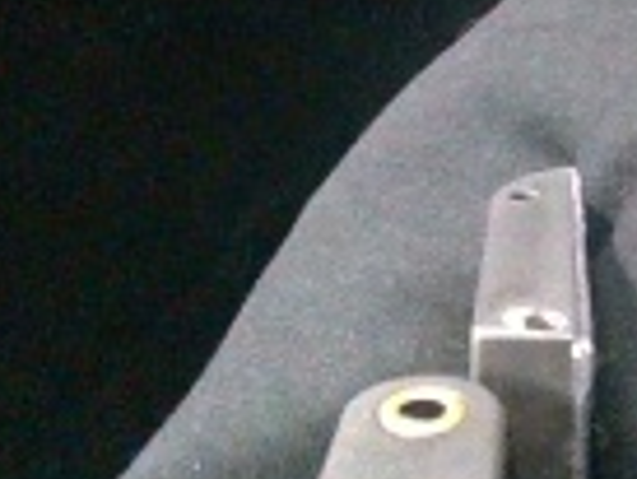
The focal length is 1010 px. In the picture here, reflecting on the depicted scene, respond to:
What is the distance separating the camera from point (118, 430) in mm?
1116

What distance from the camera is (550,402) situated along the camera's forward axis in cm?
7.7

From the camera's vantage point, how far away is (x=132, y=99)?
36.80 inches

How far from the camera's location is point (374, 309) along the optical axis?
0.11 metres

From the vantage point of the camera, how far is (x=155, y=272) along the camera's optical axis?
1.03 meters

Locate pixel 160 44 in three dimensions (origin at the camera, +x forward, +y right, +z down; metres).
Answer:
(0.912, -0.130, -0.169)

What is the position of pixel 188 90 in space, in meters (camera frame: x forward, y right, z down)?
(0.937, -0.109, -0.133)

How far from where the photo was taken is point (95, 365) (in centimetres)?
107.2

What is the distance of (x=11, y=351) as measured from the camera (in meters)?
1.05

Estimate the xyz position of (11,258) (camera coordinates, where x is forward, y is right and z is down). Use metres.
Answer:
(0.997, -0.266, 0.014)

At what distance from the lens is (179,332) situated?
1.06 m

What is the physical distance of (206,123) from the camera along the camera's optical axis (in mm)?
955
